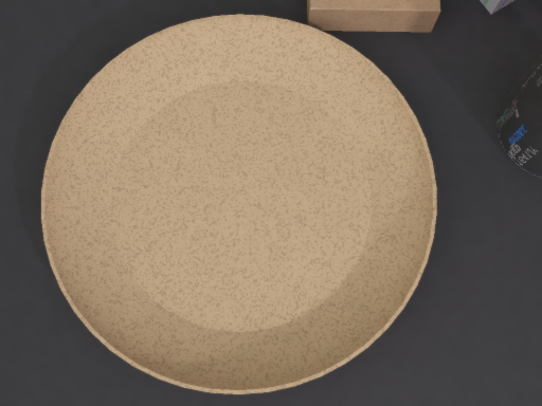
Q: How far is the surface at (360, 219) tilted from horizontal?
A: About 0°.
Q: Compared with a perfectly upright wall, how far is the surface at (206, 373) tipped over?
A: About 52°.
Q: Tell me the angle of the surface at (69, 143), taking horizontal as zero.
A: About 44°.
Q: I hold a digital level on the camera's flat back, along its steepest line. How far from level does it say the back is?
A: About 16°.
